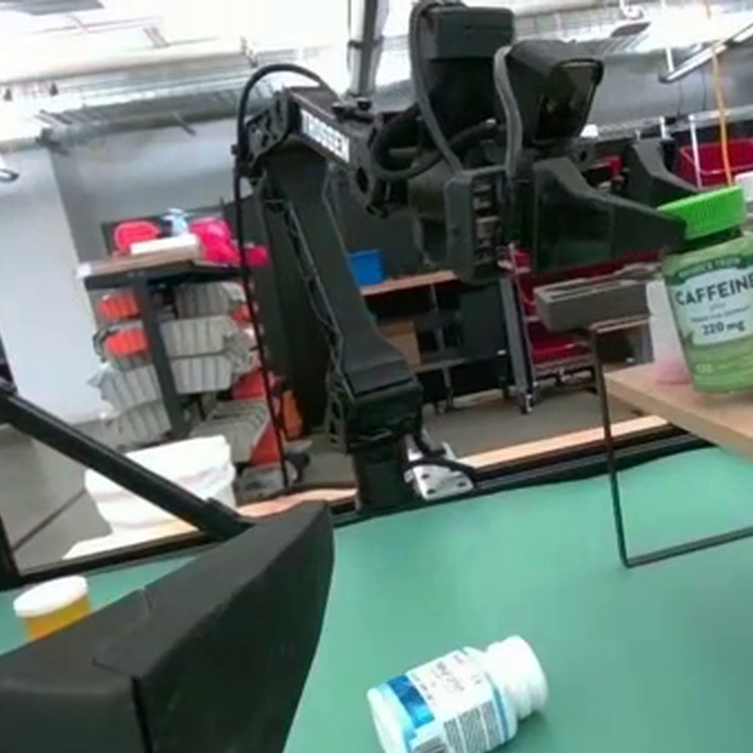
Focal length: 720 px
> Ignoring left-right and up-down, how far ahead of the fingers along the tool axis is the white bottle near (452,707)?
6.8in
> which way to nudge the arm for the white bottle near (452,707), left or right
left
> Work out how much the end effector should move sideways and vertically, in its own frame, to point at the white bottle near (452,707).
left: 1.0in; down: 7.9in
